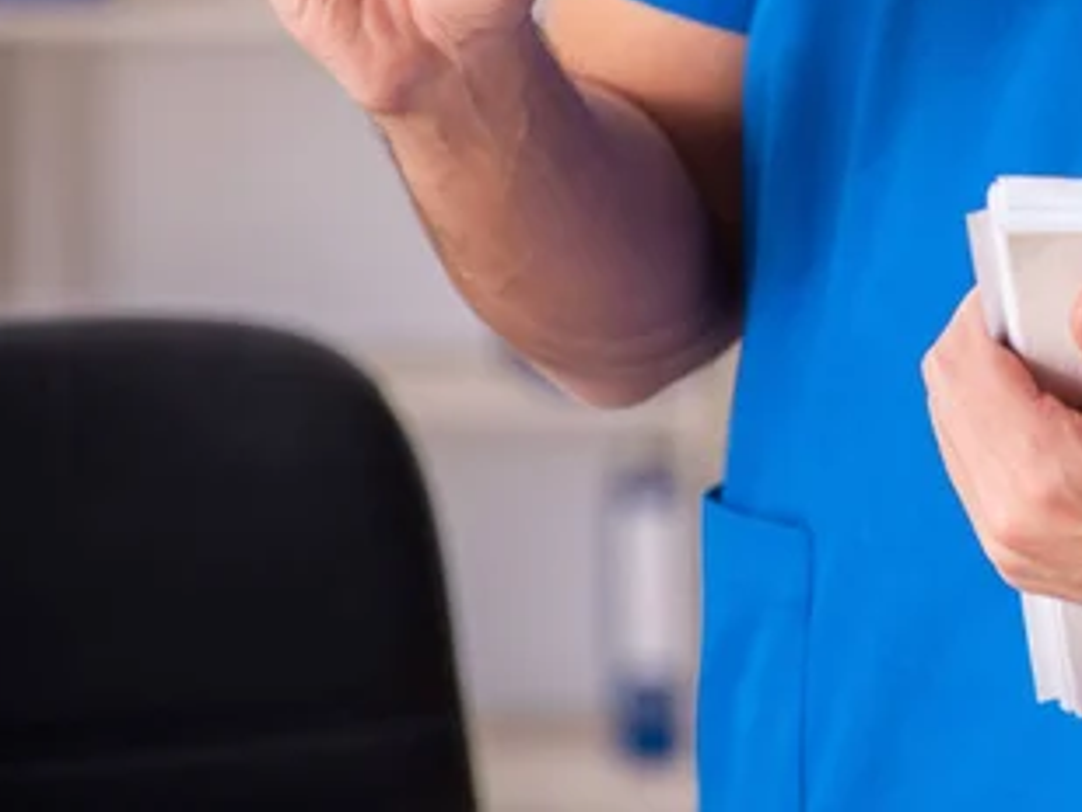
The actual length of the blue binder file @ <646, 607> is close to 0.27 m.
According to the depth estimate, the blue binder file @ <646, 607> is 3.70 m from the camera.
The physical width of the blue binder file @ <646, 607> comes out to 0.07 m.
